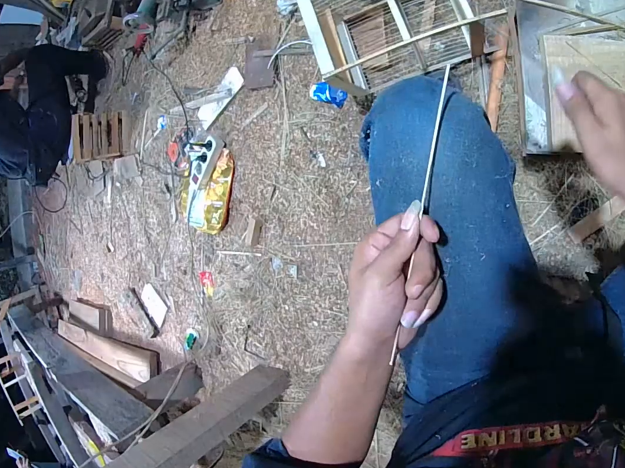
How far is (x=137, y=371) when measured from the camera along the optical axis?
148.5 centimetres

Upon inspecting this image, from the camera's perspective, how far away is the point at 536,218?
658 mm

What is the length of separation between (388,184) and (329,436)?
0.267 meters

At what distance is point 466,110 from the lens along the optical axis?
289mm

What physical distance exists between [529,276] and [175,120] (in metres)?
1.243

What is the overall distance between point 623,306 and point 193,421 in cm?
93.9

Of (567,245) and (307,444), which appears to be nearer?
(307,444)

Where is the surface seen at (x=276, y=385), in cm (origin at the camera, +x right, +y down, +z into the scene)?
(-11.6, 41.5, 95.2)

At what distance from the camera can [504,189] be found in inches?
12.09

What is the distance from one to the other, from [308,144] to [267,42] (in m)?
0.332

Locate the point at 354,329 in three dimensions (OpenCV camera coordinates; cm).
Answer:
(3.4, 8.1, 30.2)

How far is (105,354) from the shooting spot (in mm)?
1604

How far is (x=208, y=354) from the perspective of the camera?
4.177 feet

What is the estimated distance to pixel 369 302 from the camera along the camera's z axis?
28.4 centimetres

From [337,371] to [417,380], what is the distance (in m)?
0.162

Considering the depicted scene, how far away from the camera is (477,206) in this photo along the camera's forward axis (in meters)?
0.297

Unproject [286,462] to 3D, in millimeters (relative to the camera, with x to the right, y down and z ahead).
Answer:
(-45, 261, 363)

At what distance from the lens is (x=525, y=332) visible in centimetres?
34.2

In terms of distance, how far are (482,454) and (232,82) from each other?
3.624 ft
